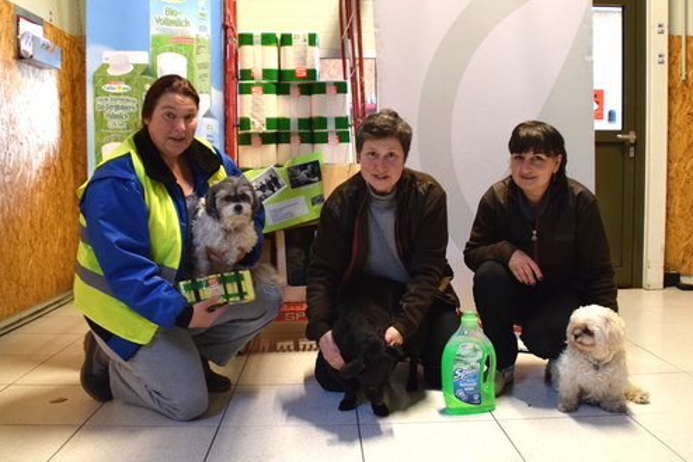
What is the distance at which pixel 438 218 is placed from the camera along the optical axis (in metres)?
2.06

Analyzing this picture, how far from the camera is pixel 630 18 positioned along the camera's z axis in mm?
3958

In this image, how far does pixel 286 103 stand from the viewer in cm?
302

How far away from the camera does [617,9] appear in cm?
397

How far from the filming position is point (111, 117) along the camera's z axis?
294 cm

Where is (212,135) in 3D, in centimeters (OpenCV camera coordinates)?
(-68, -49, 295)

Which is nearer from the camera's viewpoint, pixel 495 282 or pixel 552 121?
pixel 495 282

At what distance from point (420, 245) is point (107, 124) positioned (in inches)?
71.8

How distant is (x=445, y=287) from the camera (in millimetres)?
2191

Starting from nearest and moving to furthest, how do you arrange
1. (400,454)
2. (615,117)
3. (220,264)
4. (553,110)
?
1. (400,454)
2. (220,264)
3. (553,110)
4. (615,117)

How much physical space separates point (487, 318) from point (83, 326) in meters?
2.20

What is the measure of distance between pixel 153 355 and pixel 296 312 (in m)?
1.01

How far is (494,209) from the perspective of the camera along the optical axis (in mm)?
2210

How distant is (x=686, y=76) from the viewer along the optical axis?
13.0 ft

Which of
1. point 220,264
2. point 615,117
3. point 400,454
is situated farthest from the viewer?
point 615,117

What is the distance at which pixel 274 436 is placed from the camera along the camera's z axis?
1.81 metres

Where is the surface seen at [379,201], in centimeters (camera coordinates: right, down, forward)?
(12, -11, 208)

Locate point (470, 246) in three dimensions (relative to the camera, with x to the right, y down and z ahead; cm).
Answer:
(49, 6, 230)

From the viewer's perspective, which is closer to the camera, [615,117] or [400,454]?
[400,454]

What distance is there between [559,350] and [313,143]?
62.1 inches

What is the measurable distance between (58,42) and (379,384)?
3.15 meters

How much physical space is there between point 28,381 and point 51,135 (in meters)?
1.85
